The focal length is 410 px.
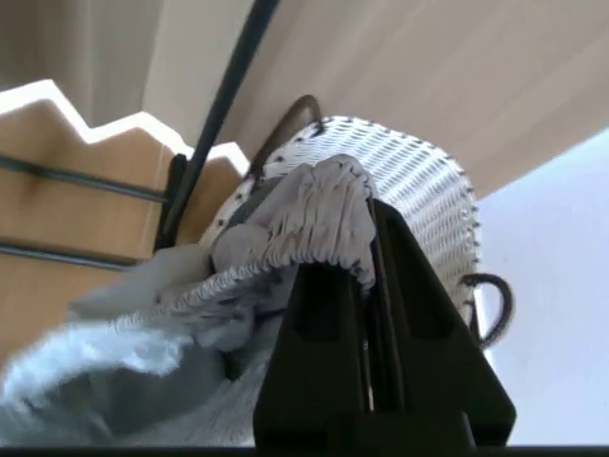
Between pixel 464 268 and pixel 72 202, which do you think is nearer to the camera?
pixel 464 268

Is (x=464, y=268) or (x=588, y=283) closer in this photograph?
(x=464, y=268)

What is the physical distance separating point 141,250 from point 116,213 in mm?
83

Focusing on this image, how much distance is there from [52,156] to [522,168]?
0.97m

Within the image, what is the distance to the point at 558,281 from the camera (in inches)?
31.78

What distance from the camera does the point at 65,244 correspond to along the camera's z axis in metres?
0.73

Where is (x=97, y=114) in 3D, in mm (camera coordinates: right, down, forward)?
(-400, -220, 817)

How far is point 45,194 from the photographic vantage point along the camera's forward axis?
0.73 m

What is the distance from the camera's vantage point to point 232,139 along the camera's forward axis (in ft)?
3.32

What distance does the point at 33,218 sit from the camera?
0.71 meters

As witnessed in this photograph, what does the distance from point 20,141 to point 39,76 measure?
14.3 centimetres

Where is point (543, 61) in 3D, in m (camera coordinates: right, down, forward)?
(0.412, -0.287, 0.681)

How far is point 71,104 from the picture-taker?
2.662 feet

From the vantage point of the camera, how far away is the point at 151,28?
0.72 meters

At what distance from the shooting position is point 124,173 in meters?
0.82

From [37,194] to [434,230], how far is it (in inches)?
26.65

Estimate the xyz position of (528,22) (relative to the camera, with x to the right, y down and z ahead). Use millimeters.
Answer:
(354, -325, 626)

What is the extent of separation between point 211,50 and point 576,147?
0.77 meters

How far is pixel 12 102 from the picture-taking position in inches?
29.97

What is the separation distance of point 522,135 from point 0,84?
1.01 meters
